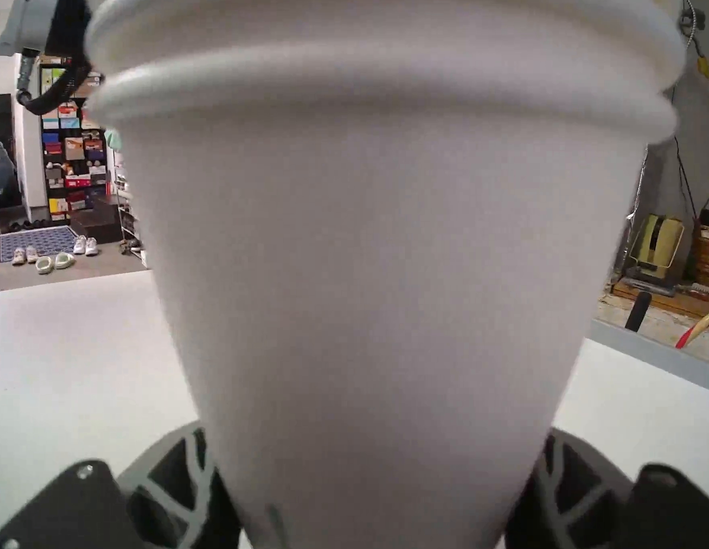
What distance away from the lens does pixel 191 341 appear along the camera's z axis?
54 millimetres

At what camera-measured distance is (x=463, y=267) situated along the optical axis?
0.044m

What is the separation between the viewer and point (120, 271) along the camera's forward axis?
285.2 cm

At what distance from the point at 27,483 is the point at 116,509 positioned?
11.1cm

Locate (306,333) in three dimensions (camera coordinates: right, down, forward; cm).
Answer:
(-0.6, 0.7, 4.7)

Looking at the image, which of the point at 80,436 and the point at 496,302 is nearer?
the point at 496,302

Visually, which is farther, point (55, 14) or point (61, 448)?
point (55, 14)

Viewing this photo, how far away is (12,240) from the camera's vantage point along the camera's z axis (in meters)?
3.438

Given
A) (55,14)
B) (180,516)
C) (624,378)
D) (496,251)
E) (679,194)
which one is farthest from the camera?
(679,194)

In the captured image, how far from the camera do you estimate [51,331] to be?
0.238 meters

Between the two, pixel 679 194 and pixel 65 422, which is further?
pixel 679 194

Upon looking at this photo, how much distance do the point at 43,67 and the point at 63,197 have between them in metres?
1.441

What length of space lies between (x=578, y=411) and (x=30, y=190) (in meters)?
5.491

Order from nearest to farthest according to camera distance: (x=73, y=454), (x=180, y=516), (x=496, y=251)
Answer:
(x=496, y=251), (x=180, y=516), (x=73, y=454)

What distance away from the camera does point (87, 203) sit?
4295 mm

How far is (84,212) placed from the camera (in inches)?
156.37

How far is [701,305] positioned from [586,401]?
3.655 ft

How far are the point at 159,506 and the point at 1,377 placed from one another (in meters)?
0.193

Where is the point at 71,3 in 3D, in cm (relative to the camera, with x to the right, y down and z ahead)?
(-21.1, -20.3, 24.8)

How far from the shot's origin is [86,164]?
4224mm

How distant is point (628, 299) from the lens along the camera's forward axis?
97.6 cm

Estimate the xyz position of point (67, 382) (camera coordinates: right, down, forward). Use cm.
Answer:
(-15.0, 5.4, 18.6)

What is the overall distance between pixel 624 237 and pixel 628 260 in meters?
0.085
